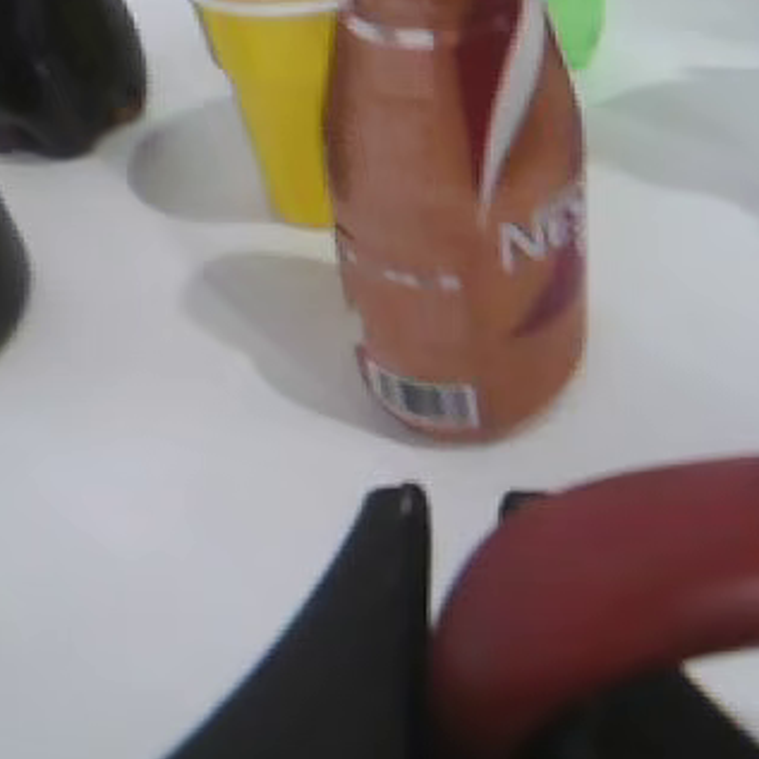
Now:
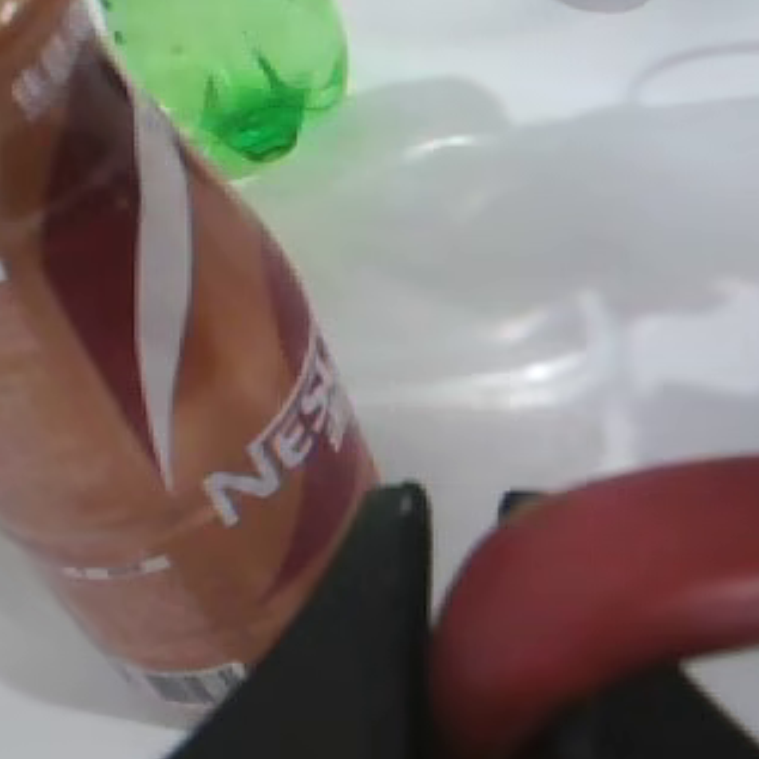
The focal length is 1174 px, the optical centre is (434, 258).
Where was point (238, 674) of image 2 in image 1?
[467, 402]
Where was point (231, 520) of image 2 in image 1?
[507, 266]
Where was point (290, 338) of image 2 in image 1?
[573, 160]
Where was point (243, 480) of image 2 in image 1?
[523, 238]
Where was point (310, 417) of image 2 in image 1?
[572, 217]
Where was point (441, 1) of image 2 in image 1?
[684, 5]
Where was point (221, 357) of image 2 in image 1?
[535, 147]
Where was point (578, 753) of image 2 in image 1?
on the gripper
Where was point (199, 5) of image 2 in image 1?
out of view
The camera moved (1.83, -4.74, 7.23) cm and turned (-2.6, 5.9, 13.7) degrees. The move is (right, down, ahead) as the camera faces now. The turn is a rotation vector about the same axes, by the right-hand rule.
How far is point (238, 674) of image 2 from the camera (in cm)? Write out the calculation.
In image 1: (467, 402)
Lens distortion: small
Without the rotation = (467, 402) rotated by (2.6, -5.9, -13.7) degrees = (374, 351)
Parallax in y = 351 - 674 = -323 px
Pixels from centre = 351 - 258 = 93 px
Depth = (focal length × move down - pixels from centre × move ahead) / parallax = (1174 × (-4.74) - 93 × 7.23) / (-323) = (-5564.76 - 672.39) / (-323) = -6237.15 / (-323) = 19.3 cm
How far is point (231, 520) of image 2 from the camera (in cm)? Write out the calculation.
In image 1: (507, 266)
Lens distortion: small
Without the rotation = (507, 266) rotated by (2.6, -5.9, -13.7) degrees = (381, 210)
Parallax in y = 210 - 520 = -310 px
Pixels from centre = 210 - 258 = -48 px
Depth = (focal length × move down - pixels from centre × move ahead) / parallax = (1174 × (-4.74) - (-48) × 7.23) / (-310) = (-5564.76 - (-347.04)) / (-310) = -5217.72 / (-310) = 16.8 cm
